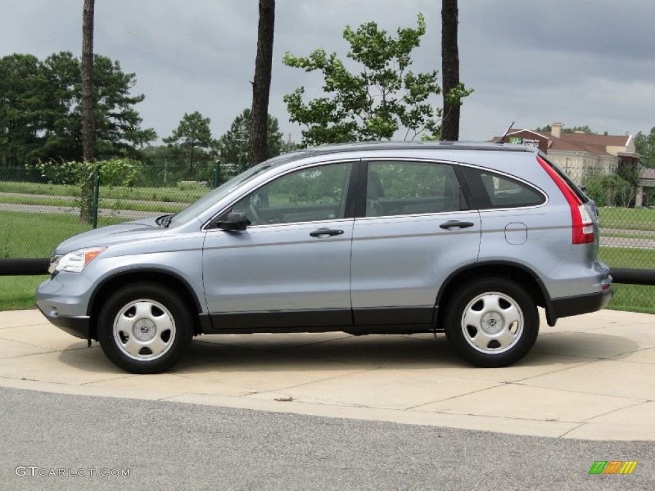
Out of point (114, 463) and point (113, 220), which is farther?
point (113, 220)

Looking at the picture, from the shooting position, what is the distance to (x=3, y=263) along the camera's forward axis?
12305 millimetres

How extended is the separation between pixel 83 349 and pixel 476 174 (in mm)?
4000

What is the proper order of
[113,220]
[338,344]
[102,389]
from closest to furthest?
[102,389], [338,344], [113,220]

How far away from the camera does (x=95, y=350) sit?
379 inches

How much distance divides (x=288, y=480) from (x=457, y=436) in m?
1.40

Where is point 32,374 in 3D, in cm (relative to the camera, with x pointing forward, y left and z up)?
(845, 242, -106)

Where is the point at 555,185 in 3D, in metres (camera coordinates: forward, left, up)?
(8.61, -1.90, 0.50)

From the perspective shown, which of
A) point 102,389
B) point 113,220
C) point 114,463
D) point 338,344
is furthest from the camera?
point 113,220

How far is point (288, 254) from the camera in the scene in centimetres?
844

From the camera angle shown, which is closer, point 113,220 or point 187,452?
point 187,452

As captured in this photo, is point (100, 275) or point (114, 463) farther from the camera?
point (100, 275)

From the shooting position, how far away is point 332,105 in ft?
57.9

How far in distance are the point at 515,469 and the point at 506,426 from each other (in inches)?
40.5

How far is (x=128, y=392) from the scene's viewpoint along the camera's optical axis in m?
7.71

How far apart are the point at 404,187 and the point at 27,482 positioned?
14.5 ft

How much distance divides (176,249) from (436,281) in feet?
7.06

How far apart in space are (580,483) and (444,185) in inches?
146

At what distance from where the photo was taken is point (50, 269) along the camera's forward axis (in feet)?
29.0

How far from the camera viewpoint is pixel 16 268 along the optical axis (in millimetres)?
12297

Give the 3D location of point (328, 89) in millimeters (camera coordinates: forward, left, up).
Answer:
(17547, -16, 2651)

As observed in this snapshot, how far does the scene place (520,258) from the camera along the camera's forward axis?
8430 mm

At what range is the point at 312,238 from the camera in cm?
847
